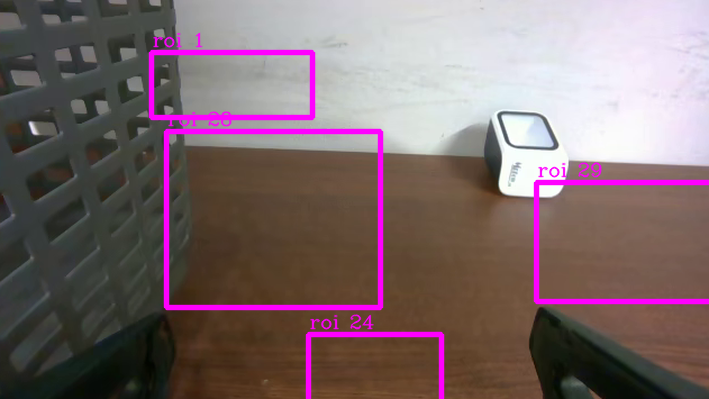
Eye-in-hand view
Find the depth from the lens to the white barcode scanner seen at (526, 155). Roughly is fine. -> about 485mm
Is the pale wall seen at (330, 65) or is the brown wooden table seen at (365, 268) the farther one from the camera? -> the pale wall
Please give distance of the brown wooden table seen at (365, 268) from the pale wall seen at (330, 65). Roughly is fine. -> about 339mm
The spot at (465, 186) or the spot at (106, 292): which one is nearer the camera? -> the spot at (106, 292)
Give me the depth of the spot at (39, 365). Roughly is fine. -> about 172mm
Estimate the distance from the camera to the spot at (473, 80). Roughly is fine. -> about 568mm
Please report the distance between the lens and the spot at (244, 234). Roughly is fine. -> about 413mm
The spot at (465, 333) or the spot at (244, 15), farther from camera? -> the spot at (244, 15)
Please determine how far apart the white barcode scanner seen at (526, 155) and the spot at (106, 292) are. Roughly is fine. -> about 478mm
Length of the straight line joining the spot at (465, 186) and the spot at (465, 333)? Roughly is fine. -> about 274mm
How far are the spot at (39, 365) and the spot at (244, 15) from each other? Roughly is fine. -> about 499mm
